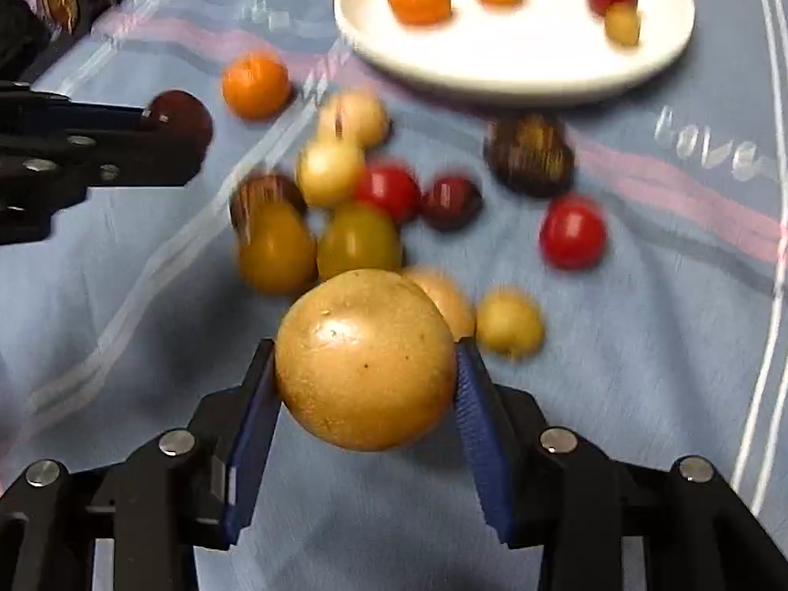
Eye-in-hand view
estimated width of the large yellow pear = 4.3 cm
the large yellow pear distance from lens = 10.2 cm
